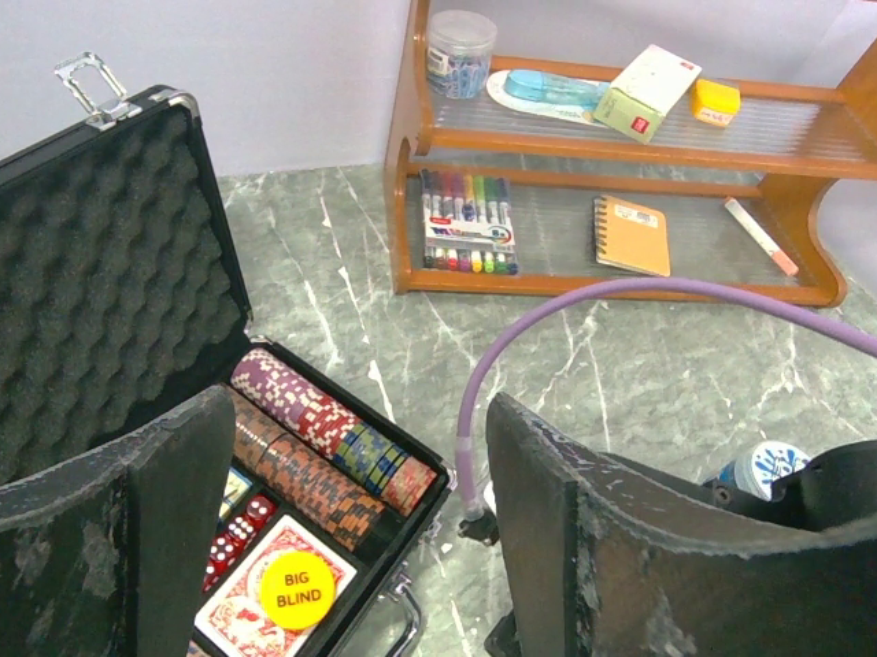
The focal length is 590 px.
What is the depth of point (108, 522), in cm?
8.1
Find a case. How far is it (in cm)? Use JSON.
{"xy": [32, 308], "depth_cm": 33.8}
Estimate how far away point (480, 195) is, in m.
0.649
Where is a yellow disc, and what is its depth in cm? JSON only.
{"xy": [298, 585], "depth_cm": 38.8}
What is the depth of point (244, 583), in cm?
39.1
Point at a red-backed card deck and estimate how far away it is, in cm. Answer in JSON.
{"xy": [233, 623], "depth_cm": 37.7}
